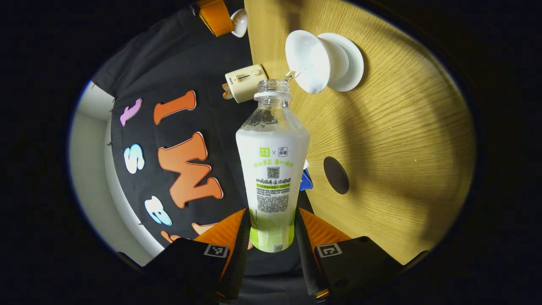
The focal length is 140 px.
Q: Nearer to camera: the surface at 233,254, or the surface at 373,161?
A: surface at 233,254
Q: From where this photo was taken, how far away is the surface at 321,135, in centimetres?
A: 29.1
Q: Could you tell me how far apart the surface at 233,70 and the surface at 341,225 really are, in centimetres?
A: 83.4
Q: Could you estimate how far the surface at 341,225 is from the camera, in centimetres?
A: 32.3
Q: Which is further off, the surface at 275,164 or the surface at 233,70?
A: surface at 233,70
